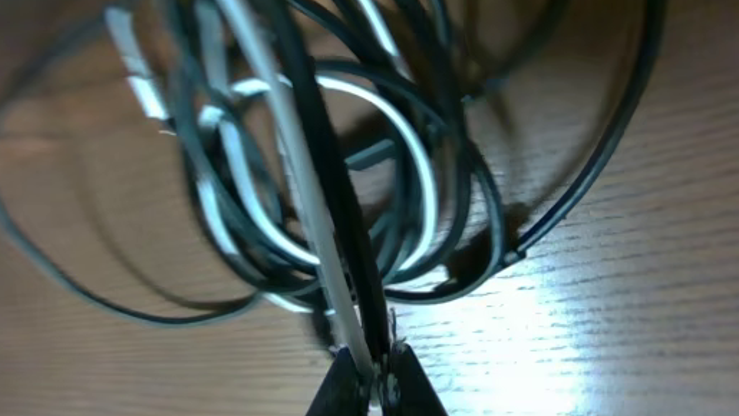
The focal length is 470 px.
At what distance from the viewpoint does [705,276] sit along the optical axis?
0.469 feet

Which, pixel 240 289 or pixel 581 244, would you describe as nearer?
pixel 581 244

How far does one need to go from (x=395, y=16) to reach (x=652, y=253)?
0.363 ft

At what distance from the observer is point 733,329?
145 mm

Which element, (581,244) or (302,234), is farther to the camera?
(302,234)

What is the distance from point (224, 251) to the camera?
196 millimetres

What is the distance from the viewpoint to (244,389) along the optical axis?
0.233 metres

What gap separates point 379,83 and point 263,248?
0.266ft

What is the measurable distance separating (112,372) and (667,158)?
11.58 inches

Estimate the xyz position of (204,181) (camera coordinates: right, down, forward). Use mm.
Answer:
(-67, -11, 188)

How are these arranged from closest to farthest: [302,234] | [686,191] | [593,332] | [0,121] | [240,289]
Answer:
[686,191]
[593,332]
[302,234]
[240,289]
[0,121]

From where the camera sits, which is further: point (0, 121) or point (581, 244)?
point (0, 121)

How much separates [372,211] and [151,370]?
0.172 m

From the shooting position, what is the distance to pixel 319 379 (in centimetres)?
21.3

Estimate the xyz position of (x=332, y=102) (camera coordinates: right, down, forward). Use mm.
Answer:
(-13, -37, 167)

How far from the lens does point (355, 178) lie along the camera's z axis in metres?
0.173

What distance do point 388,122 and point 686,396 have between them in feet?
0.453

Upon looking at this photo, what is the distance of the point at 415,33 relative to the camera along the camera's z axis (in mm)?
147

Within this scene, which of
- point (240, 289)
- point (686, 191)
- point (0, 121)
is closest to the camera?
point (686, 191)

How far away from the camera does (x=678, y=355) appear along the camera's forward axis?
15.3 cm

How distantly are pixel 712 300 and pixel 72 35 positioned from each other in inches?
10.34

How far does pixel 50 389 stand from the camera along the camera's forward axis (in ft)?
0.982

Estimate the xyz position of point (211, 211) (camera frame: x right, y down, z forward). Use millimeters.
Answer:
(-65, 2, 192)
